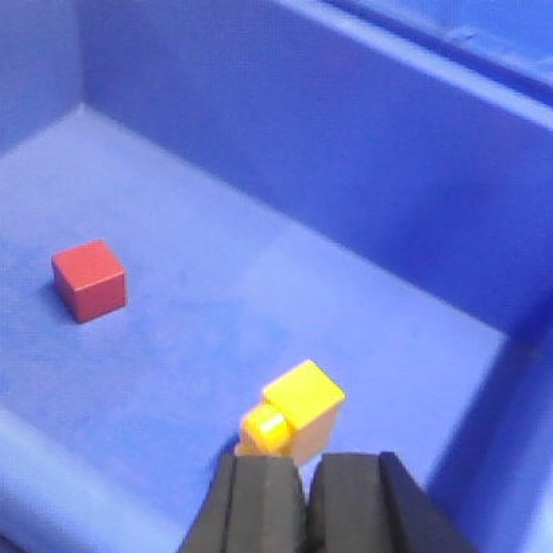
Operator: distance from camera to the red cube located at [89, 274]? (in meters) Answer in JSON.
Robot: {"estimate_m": 0.449}
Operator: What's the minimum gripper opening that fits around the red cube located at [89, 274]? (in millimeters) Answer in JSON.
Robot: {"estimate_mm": 47}
